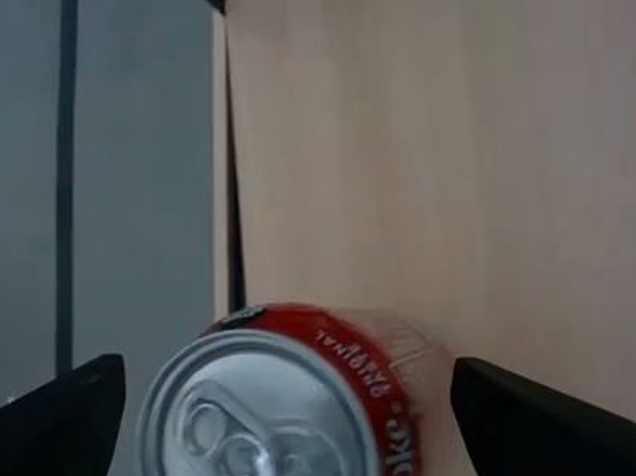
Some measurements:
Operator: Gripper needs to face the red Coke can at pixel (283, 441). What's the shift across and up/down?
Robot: 0.3 cm to the left and 0.4 cm down.
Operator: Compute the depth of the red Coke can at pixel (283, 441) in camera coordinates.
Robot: ~9.8 cm.
